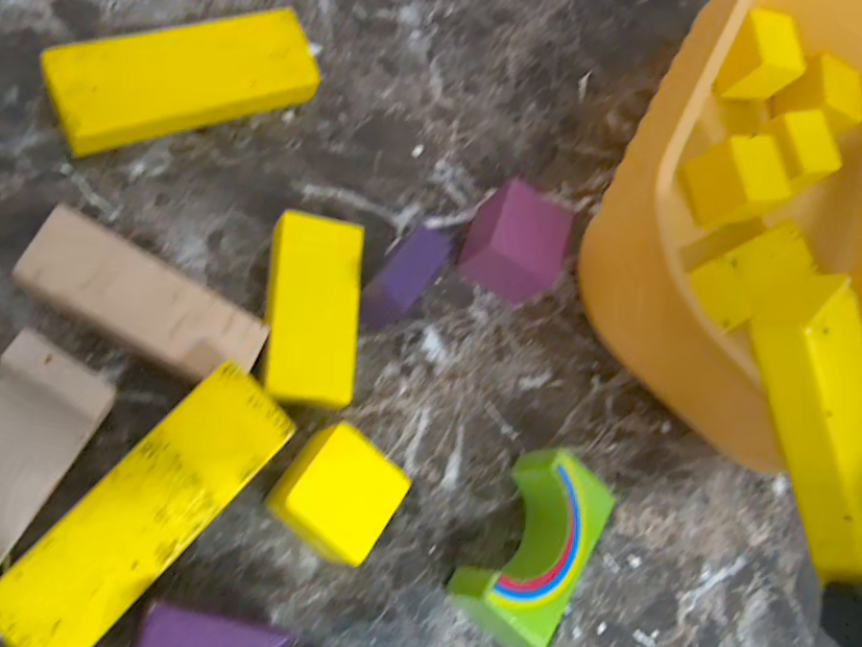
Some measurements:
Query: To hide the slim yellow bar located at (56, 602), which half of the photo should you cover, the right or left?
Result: Left
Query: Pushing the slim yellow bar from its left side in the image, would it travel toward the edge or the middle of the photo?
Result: The middle
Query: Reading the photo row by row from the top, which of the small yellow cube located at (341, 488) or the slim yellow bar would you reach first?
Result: The small yellow cube
